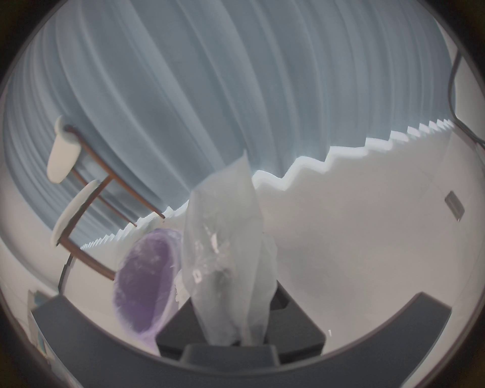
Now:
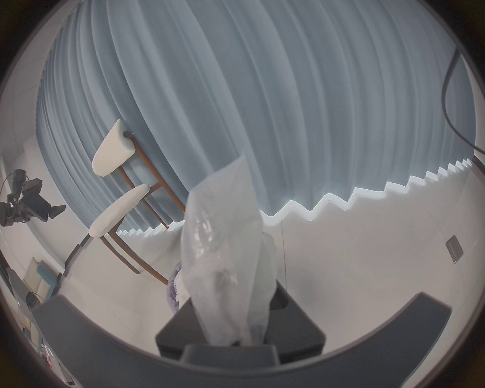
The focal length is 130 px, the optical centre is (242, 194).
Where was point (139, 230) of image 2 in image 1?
[112, 235]
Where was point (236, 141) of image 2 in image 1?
[176, 106]
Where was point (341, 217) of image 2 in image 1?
[319, 181]
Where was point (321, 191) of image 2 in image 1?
[292, 154]
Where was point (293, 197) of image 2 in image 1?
[260, 167]
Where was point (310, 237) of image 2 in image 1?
[285, 208]
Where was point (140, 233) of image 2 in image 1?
[113, 238]
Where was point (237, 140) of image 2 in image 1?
[177, 104]
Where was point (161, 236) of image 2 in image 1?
[131, 236]
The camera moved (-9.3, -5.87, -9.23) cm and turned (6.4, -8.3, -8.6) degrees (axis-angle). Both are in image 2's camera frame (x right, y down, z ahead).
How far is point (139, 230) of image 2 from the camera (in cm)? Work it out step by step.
In image 1: (112, 235)
Lens distortion: too large to triangulate
Depth ≈ 113.1 cm
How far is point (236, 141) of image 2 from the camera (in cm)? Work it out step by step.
In image 1: (176, 106)
Lens distortion: too large to triangulate
Depth ≈ 49.7 cm
